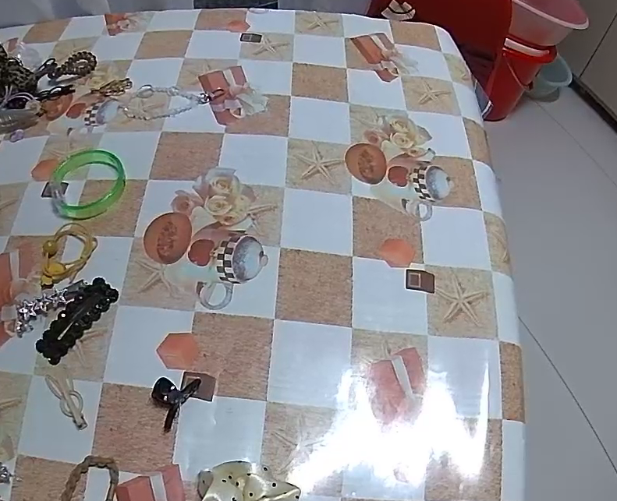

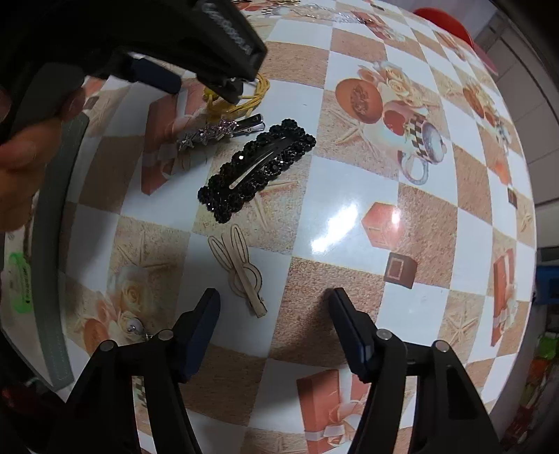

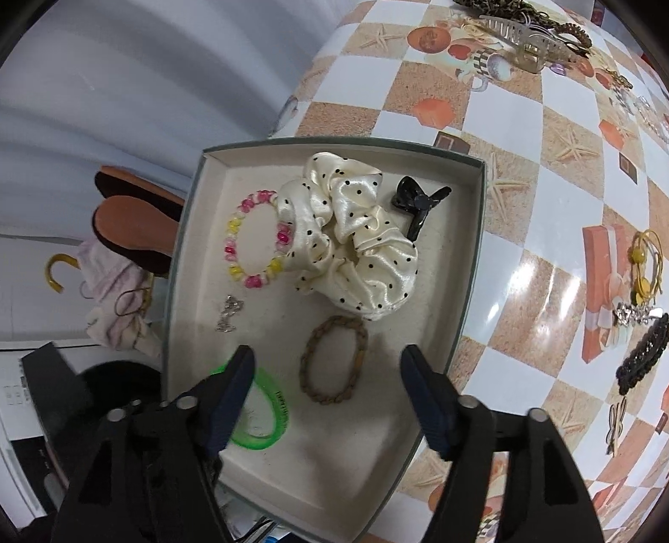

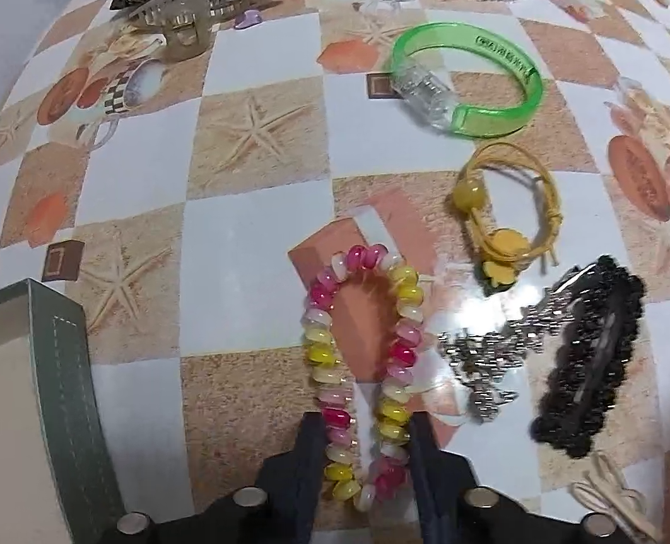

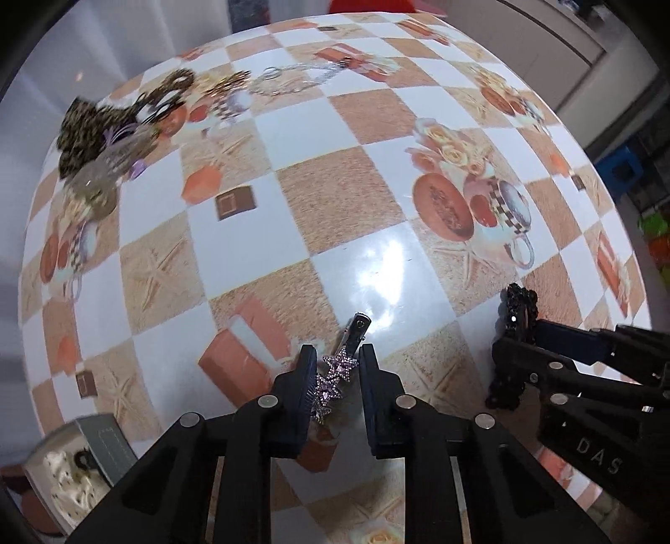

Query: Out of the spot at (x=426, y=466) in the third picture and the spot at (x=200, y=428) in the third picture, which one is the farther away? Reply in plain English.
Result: Farther: the spot at (x=426, y=466) in the third picture
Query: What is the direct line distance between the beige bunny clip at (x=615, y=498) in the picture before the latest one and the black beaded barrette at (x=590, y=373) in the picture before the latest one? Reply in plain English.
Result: Roughly 5.6 cm.
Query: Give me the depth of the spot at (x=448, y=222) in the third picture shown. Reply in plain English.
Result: It's 14.9 cm away.
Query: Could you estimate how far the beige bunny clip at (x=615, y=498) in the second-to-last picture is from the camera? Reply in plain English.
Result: Close to 10.4 cm.
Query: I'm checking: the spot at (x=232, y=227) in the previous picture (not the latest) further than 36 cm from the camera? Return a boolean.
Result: False
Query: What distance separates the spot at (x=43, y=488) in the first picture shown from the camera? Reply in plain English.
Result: Estimated at 28.7 cm.
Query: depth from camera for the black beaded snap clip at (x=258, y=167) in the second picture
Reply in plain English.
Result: It's about 12.4 cm away.
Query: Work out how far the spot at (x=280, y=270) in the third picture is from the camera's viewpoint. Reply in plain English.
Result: Roughly 18.6 cm from the viewpoint.
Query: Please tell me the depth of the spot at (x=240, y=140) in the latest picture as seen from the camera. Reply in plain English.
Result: It's roughly 16.1 cm from the lens.
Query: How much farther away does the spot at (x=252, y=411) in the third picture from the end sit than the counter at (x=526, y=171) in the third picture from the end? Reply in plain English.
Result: Depth difference is 5.2 cm.
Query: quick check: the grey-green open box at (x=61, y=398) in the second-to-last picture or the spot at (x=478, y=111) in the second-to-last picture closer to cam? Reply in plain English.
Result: Pretty sure it's the grey-green open box at (x=61, y=398) in the second-to-last picture.
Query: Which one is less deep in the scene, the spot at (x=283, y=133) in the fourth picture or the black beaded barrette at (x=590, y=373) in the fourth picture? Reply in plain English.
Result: The black beaded barrette at (x=590, y=373) in the fourth picture.
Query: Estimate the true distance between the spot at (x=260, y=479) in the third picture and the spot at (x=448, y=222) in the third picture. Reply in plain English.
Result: Best guess: 26.9 cm.
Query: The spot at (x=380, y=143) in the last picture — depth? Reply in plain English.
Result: Maybe 16.6 cm.
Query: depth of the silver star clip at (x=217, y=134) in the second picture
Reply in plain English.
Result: 12.6 cm.
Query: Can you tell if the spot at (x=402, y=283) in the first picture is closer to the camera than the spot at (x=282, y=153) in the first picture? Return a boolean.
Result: True
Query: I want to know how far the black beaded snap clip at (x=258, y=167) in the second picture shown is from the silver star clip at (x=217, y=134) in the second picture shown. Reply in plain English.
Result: My estimate is 3.8 cm.
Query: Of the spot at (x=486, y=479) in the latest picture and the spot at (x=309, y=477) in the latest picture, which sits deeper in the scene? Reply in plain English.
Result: The spot at (x=309, y=477) in the latest picture, I'd say.
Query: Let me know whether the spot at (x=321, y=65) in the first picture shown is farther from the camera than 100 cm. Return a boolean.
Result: False
